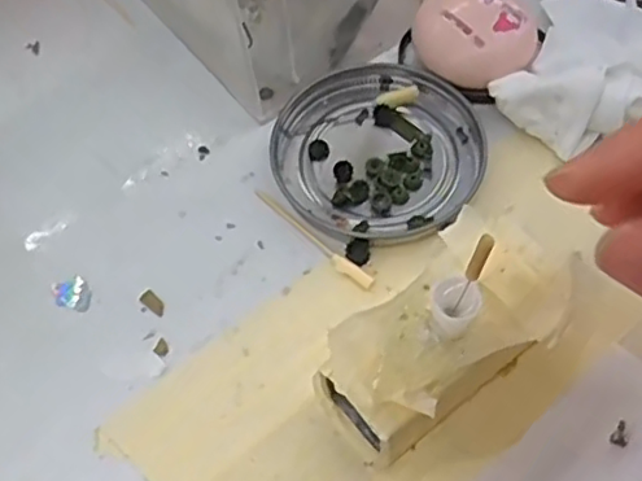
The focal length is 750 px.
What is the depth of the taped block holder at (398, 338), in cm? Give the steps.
Endpoints: (337, 429), (537, 244)
True size ≈ 8.5 cm
Size in the image = sqrt((537 - 337)^2 + (429 - 244)^2) = 272 px
Distance = focal length * true size / size in the image = 750 * 8.5 / 272 = 23.4 cm
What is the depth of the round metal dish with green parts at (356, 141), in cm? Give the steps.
Endpoints: (268, 153), (487, 153)
True size ≈ 8.3 cm
Size in the image = 487 - 268 = 219 px
Distance = focal length * true size / size in the image = 750 * 8.3 / 219 = 28.4 cm
